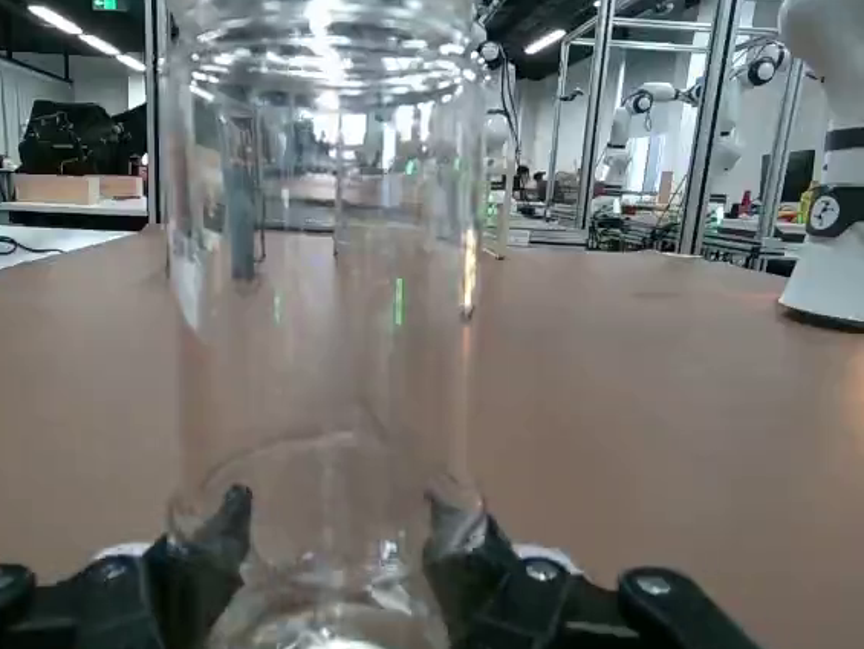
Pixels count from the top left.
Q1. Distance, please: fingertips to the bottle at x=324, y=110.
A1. ~106 millimeters

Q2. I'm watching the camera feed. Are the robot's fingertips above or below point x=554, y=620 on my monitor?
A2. above

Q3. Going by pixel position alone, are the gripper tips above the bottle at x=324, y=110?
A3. no

